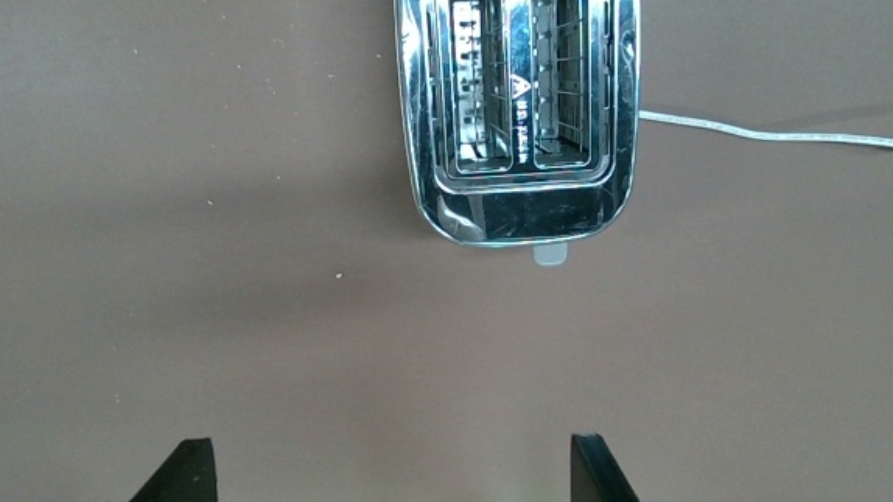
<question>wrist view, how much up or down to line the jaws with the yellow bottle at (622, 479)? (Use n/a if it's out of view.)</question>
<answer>n/a</answer>
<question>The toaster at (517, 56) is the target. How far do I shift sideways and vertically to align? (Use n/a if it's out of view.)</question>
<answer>0.066 metres to the right, then 0.142 metres up</answer>
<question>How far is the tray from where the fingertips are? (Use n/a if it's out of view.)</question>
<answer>n/a</answer>
